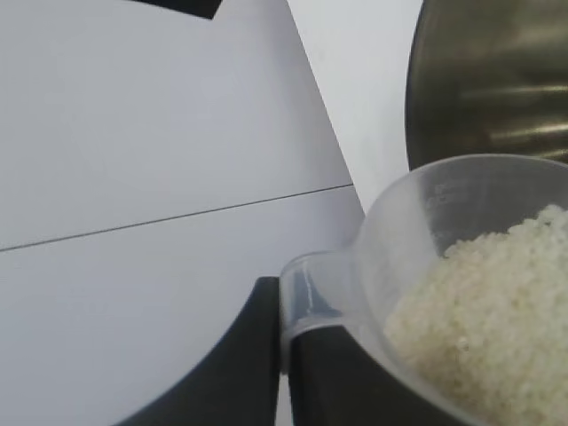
closest to lens, point column 468, row 148 or point column 143, row 193	point column 468, row 148
depth at point column 189, row 339 (millimeters)	439
point column 425, row 154 camera range (millimeters)	225
dist point column 468, row 148 to point column 189, row 339 (millimeters)	321
true distance point column 143, row 193 to point column 309, row 322 (millimeters)	429
front-most of point column 102, row 51, point column 309, row 322	point column 309, row 322
Euclidean point column 258, row 116–point column 425, row 154 (millimeters)	361
